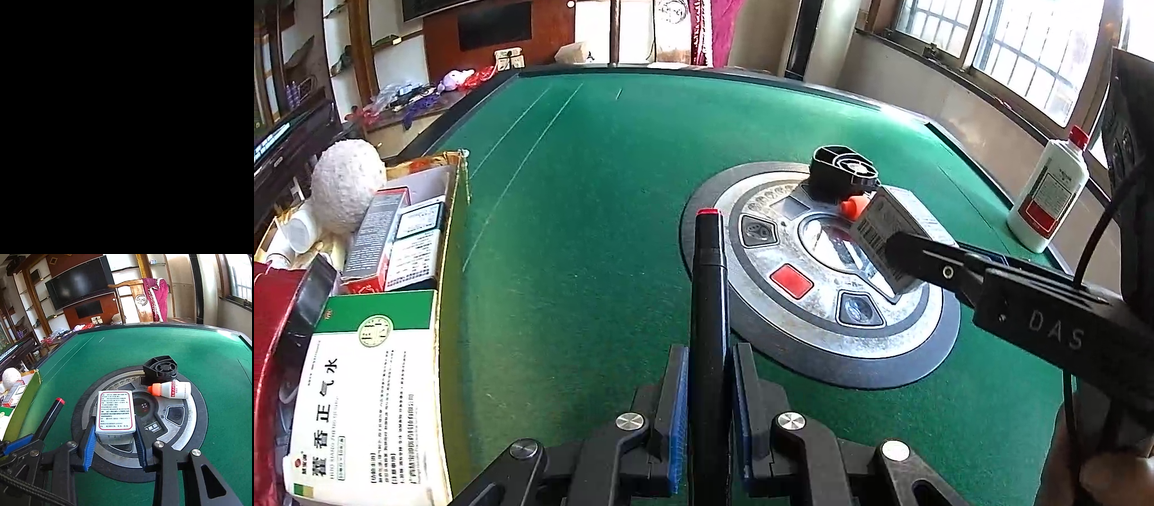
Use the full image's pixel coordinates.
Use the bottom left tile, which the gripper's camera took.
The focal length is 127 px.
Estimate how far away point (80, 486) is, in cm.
12.7
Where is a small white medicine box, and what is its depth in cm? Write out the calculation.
Location: (114, 414)
Endpoints: (95, 417), (135, 417)
Size in the image = 135 − 95 = 40 px
True size ≈ 3.4 cm
Depth = focal length × true size / size in the image = 127 × 3.4 / 40 = 10.8 cm
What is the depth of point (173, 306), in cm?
134.5
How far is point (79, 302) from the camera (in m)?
1.741
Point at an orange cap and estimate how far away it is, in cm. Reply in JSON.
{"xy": [156, 389], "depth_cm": 19.3}
